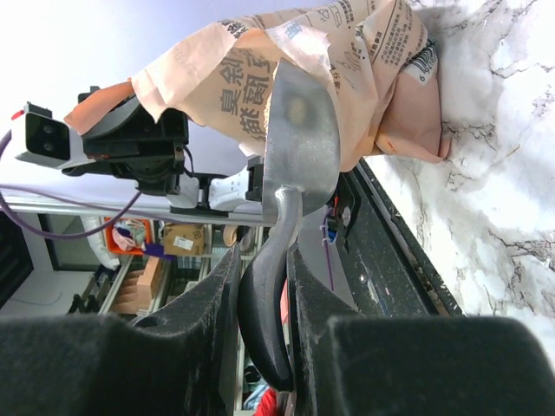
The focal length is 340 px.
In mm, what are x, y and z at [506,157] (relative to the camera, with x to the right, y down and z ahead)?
(139, -32, 207)

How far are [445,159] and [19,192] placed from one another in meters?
0.971

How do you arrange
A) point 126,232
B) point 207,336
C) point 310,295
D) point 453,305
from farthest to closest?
1. point 126,232
2. point 453,305
3. point 310,295
4. point 207,336

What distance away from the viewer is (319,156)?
171 millimetres

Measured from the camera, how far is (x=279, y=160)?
6.58 inches

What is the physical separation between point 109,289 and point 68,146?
8.745ft

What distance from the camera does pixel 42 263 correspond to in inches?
125.31

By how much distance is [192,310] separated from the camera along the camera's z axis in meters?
0.081

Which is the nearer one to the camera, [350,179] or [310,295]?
[310,295]

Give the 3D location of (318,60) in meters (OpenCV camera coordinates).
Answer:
(0.022, -0.083, 0.188)

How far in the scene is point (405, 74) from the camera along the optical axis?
27.1cm

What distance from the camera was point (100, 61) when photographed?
2.319 ft

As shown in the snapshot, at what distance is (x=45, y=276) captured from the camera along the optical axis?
3.123 m

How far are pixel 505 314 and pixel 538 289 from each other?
0.029 metres

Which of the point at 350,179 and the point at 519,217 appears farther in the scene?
the point at 350,179

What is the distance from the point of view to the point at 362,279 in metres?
0.422

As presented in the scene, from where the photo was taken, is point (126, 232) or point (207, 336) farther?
point (126, 232)

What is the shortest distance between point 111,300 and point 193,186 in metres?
2.191

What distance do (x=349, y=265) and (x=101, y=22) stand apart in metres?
0.667

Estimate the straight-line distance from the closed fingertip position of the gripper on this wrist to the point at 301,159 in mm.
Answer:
52

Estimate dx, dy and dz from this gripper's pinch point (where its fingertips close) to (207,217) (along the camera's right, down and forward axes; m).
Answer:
(-0.157, -0.001, 0.620)

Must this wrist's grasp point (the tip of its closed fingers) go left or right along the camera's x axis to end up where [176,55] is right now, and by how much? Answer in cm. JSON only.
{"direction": "left", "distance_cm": 6.8}

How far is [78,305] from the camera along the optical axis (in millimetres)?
2467

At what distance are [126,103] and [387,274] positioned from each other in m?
0.312

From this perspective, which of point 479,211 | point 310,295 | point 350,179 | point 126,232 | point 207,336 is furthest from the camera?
point 126,232

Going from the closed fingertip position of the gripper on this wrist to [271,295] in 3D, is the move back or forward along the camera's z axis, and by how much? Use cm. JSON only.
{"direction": "back", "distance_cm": 3.8}

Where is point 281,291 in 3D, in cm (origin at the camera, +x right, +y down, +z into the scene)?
(0.1, 2.8, 11.6)
